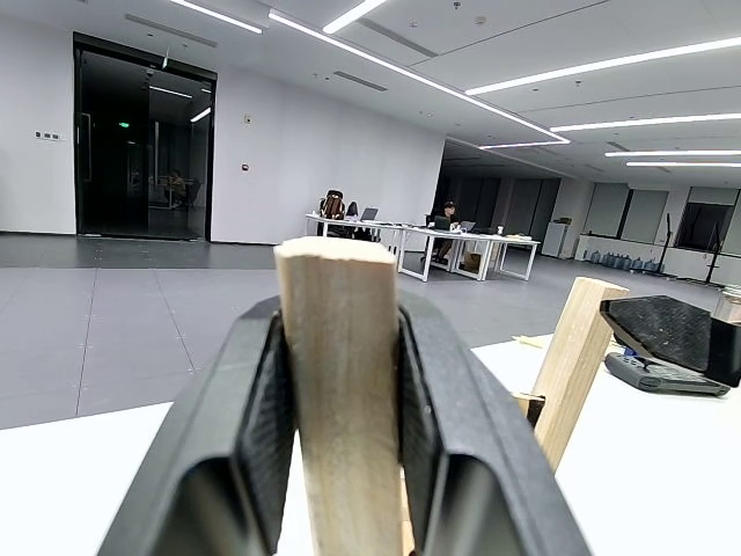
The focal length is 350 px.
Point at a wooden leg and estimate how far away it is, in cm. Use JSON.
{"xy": [338, 286], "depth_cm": 7.1}
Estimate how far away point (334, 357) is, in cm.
7.4
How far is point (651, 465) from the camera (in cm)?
42.6
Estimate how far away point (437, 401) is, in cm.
5.9
